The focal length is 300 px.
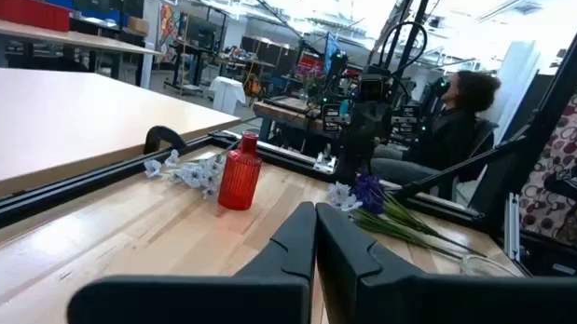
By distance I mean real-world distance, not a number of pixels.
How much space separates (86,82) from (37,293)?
108.8cm

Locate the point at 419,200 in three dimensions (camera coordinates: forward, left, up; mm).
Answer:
(764, -335, -99)

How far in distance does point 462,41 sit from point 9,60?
18.550 ft

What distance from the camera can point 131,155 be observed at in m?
0.662

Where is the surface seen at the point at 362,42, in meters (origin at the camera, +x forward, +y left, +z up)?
(5.161, -1.259, 2.047)

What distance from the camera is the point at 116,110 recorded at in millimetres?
887

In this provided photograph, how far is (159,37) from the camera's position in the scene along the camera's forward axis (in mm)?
5051

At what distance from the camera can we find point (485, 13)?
174.61 inches

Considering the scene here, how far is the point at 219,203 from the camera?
20.34 inches

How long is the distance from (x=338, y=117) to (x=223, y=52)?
5.350 meters

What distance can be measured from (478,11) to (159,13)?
497.2cm

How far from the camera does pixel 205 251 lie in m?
0.388

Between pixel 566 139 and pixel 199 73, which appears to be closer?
pixel 566 139

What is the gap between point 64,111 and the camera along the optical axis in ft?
2.487

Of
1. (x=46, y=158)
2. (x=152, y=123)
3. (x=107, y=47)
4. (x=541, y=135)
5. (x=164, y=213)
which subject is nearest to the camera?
(x=164, y=213)

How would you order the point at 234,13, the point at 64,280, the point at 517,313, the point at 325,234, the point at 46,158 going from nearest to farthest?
1. the point at 517,313
2. the point at 325,234
3. the point at 64,280
4. the point at 46,158
5. the point at 234,13

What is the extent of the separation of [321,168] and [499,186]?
1.368ft

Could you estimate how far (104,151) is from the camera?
600 mm

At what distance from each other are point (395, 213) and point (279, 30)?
5.292m

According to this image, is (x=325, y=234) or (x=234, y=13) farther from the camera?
(x=234, y=13)

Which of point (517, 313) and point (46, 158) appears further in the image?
point (46, 158)

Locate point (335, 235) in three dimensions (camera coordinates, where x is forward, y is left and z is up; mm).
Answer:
(79, -12, -19)

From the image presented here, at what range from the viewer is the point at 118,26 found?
392.4cm
